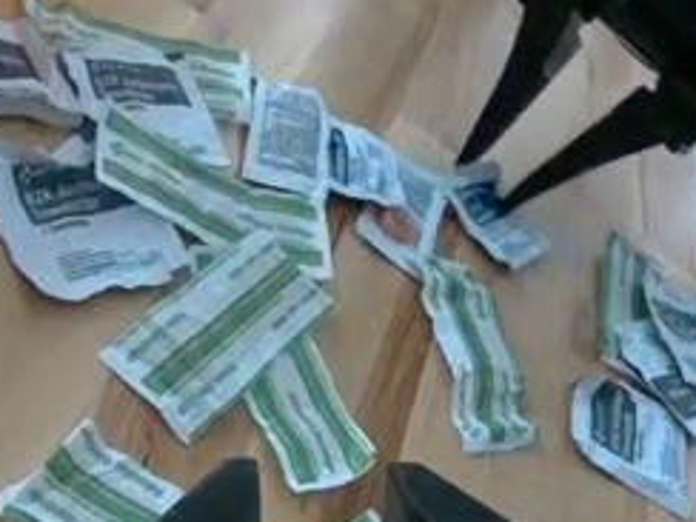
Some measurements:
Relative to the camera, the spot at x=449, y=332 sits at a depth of 12.9 inches.
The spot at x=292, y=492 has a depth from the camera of 9.7 inches.
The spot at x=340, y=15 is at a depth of 17.3 inches.
